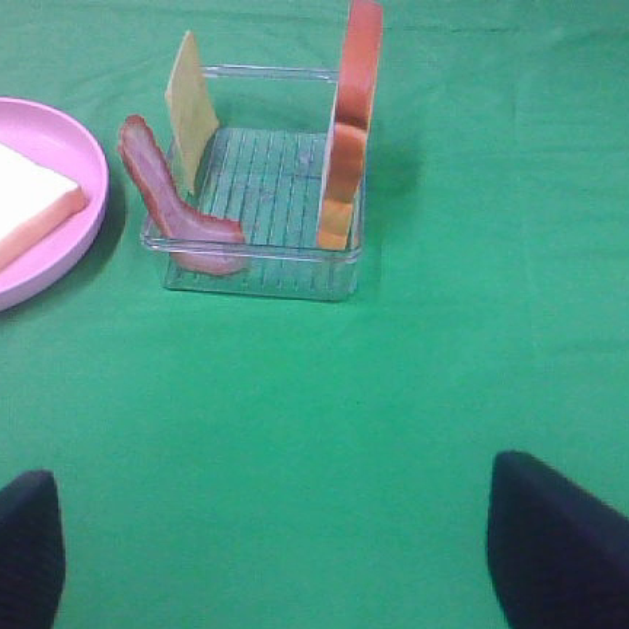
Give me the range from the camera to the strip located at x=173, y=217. The camera is 453 millimetres from the strip located at x=173, y=217.
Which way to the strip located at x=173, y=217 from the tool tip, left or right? Easy: left.
